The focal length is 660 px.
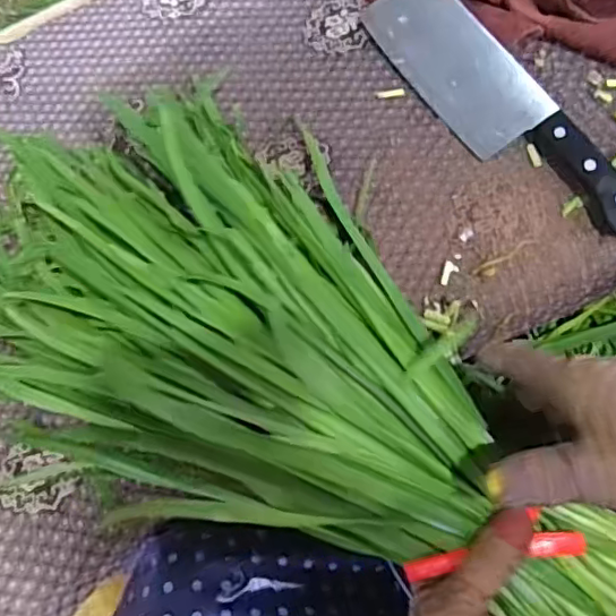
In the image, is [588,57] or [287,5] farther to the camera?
[287,5]

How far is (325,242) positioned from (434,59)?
0.18 m

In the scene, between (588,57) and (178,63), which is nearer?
(588,57)

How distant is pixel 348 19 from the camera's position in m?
0.51

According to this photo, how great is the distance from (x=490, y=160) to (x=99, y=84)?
0.33 metres

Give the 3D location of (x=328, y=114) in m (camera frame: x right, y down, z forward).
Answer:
(0.017, -0.149, 0.490)

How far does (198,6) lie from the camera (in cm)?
55.3

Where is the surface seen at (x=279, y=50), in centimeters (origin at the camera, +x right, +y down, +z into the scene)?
(-2.3, -21.3, 52.2)

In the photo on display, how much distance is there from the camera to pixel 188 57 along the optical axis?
0.54m

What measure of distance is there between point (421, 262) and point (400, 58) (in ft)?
0.55

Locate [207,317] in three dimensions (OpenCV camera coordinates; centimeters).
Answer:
(-5.2, 0.3, 35.9)

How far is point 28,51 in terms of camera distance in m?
0.58

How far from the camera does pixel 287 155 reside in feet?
1.60

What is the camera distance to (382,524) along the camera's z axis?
13.92 inches

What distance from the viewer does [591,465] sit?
296 millimetres

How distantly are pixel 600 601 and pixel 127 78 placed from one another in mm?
502

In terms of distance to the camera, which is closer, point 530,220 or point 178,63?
point 530,220

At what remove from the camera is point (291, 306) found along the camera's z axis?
353 millimetres

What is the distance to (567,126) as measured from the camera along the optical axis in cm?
42.4

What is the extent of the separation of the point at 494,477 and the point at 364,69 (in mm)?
329

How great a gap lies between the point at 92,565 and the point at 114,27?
1.397 ft
